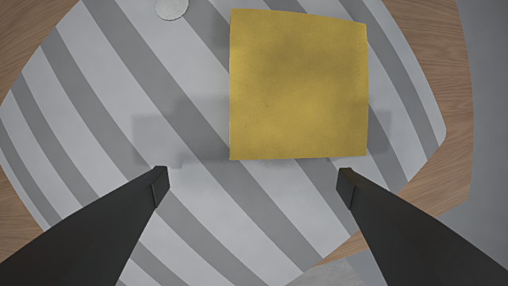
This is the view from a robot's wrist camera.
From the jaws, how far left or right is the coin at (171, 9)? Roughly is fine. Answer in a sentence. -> To line the gripper up with the coin at (171, 9), it needs to move 2 inches left.
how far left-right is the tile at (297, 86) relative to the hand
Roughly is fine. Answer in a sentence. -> To line the gripper up with the tile at (297, 86), it needs to move 1 inch right.
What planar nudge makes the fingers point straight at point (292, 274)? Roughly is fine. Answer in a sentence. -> The lateral and vertical move bringing the gripper in line with point (292, 274) is 1 inch right and 4 inches down.
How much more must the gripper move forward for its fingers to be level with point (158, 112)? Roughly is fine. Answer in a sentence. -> The gripper's remaining advance to be level with point (158, 112) is 1 inch.
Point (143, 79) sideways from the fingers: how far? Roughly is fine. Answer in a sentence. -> Lining my fingers up with point (143, 79) takes a sideways move of 3 inches left.
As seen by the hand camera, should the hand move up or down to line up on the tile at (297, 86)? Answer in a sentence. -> For the fingers to point right at the tile at (297, 86), the wrist-cam view says move up.
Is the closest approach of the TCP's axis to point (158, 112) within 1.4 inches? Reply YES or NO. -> NO.
